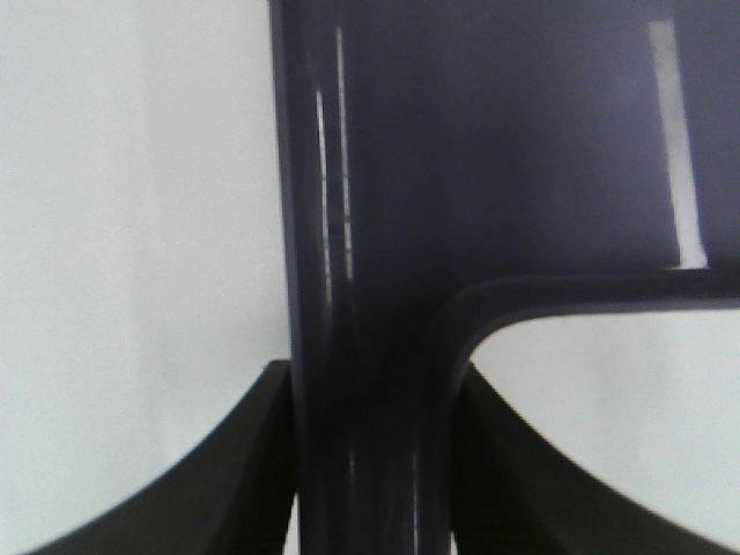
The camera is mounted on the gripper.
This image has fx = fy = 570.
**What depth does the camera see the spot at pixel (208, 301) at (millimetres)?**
192 millimetres

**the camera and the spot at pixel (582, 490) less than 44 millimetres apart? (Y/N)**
N

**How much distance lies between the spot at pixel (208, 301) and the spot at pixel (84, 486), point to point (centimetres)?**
7.4 centimetres

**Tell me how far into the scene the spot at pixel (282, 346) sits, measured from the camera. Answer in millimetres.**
193 millimetres

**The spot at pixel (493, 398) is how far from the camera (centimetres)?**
10.0 centimetres

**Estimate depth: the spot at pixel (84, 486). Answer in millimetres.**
192 millimetres

